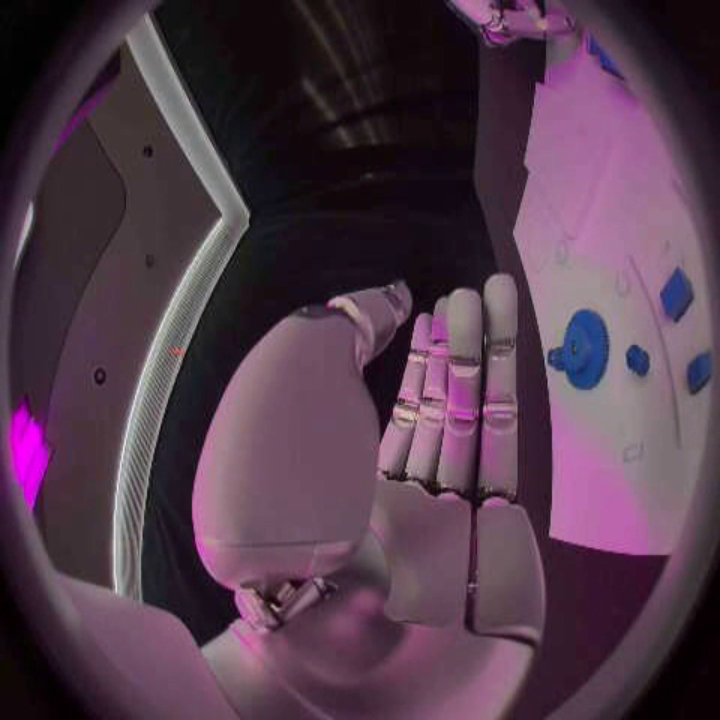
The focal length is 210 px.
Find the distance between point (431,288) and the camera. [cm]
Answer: Point (431,288) sits about 70.3 cm away.
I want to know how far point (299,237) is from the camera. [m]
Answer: 1.035 m.
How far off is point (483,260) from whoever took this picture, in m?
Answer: Roughly 0.676 m from the viewpoint.
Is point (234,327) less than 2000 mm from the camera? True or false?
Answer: True
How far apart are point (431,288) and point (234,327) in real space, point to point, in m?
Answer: I'd say 0.963 m.
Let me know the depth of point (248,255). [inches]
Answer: Estimated at 45.4 in.
